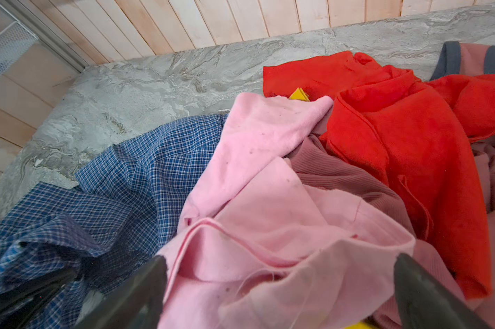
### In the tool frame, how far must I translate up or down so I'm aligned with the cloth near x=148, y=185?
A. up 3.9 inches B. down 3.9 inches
B

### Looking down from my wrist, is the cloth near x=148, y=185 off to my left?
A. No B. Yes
B

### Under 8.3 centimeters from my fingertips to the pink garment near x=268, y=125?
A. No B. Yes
A

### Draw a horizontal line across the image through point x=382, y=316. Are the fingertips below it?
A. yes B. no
B

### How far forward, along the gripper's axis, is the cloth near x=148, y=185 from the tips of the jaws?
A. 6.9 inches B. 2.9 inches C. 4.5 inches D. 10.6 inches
A

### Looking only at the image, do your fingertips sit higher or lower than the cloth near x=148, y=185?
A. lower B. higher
A

